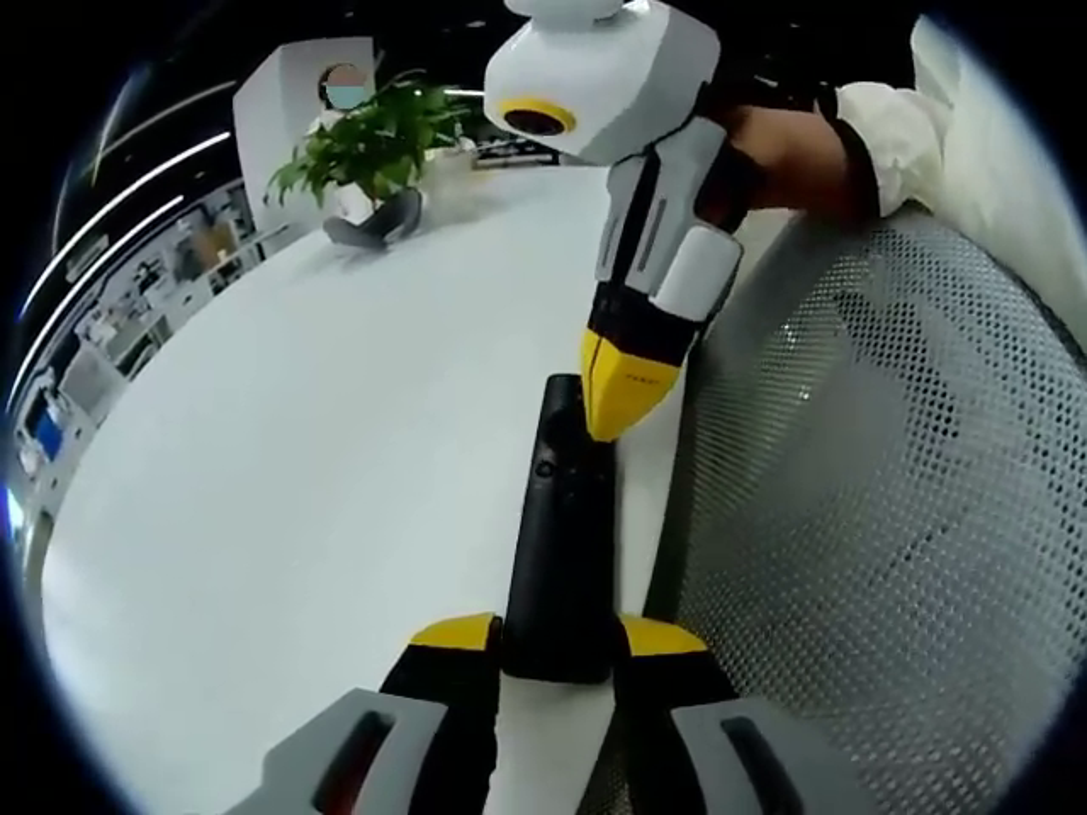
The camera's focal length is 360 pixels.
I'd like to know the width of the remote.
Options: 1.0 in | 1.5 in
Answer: 1.5 in
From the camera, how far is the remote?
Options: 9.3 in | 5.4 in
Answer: 5.4 in
